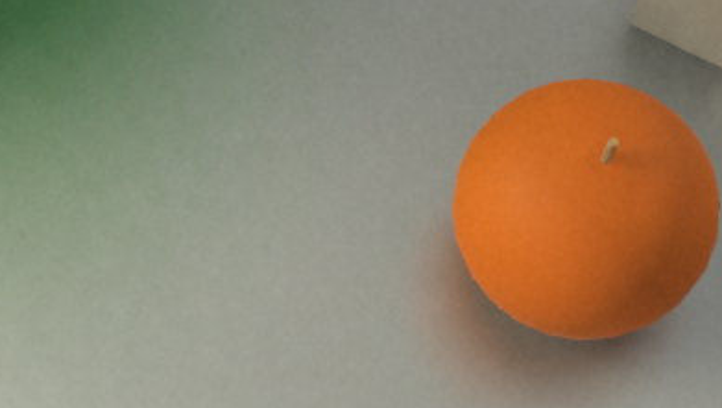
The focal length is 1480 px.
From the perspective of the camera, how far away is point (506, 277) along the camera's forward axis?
1.274 ft

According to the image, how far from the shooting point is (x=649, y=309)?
38.9 centimetres

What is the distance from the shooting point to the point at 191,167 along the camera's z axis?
0.445 metres

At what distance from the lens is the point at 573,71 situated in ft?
1.514

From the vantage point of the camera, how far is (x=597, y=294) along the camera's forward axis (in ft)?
1.248

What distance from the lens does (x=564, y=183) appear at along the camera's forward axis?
14.84 inches

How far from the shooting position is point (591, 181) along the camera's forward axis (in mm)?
376

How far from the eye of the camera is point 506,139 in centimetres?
38.9
